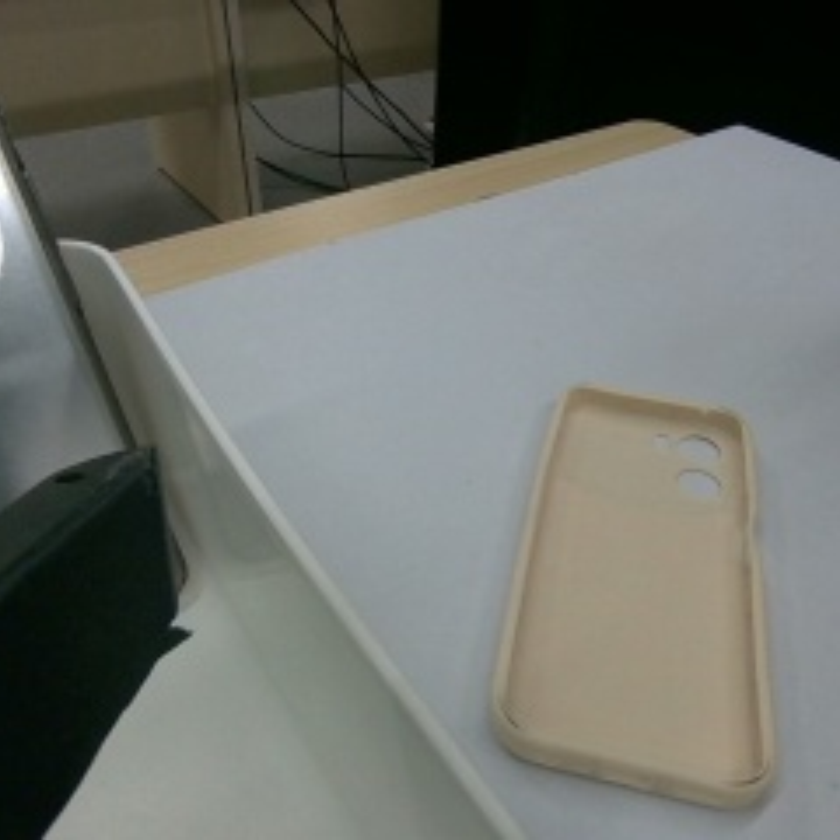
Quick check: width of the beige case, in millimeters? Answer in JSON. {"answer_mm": 85}
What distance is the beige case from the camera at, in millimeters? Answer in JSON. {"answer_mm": 237}
